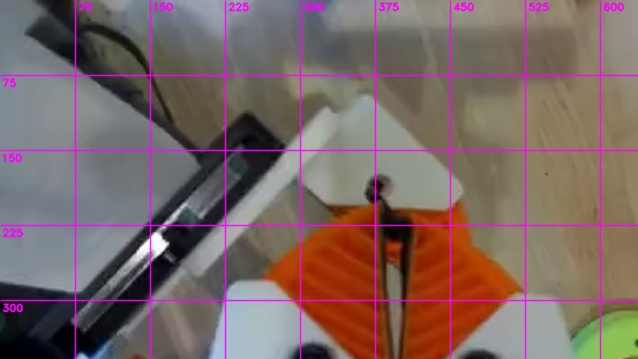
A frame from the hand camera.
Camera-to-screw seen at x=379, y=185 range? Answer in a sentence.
The distance between the camera and the screw seen at x=379, y=185 comes out to 21.6 cm.
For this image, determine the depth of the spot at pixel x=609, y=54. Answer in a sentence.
The picture puts the spot at pixel x=609, y=54 at a depth of 35.5 cm.
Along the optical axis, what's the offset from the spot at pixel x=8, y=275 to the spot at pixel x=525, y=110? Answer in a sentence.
The additional distance from the camera to the spot at pixel x=525, y=110, beyond the spot at pixel x=8, y=275, is 20.2 cm.
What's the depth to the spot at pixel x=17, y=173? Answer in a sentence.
Seen from the camera, the spot at pixel x=17, y=173 lies at a depth of 15.0 cm.
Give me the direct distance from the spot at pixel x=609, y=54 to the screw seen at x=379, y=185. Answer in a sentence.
The distance separating the spot at pixel x=609, y=54 and the screw seen at x=379, y=185 is roughly 22.3 cm.
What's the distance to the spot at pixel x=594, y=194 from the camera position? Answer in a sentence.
The distance between the camera and the spot at pixel x=594, y=194 comes out to 37.4 cm.
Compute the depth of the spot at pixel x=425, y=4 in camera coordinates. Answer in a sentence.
The spot at pixel x=425, y=4 lies at roughly 36.1 cm from the camera.
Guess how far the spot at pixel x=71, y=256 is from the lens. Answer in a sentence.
Measured from the camera, the spot at pixel x=71, y=256 is 17.7 cm away.
